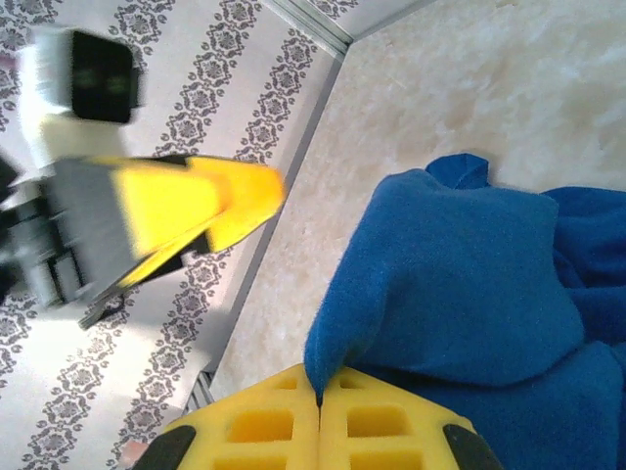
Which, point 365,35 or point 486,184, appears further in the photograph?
point 365,35

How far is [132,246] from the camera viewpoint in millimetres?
146

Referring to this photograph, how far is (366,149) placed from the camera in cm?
55.9

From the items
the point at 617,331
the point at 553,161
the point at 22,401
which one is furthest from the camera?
the point at 22,401

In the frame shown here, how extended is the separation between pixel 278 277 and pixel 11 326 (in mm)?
435

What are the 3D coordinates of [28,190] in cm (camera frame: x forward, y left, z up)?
(17.0, 12.7, 2.2)

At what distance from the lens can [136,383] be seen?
71.8cm

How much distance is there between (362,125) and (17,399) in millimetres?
719

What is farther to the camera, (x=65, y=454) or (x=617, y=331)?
(x=65, y=454)

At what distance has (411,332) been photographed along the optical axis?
0.395ft

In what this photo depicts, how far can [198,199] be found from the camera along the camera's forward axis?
0.149m

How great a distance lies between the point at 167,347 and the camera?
28.94 inches

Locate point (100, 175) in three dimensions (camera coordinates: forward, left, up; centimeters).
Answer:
(14.6, 8.1, 2.4)

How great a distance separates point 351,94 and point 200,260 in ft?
1.358

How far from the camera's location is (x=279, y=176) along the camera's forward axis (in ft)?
0.690

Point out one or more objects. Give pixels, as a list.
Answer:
- blue cloth (440, 284)

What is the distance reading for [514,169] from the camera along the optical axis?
0.342 metres

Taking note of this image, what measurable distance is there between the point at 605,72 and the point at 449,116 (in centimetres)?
15.4
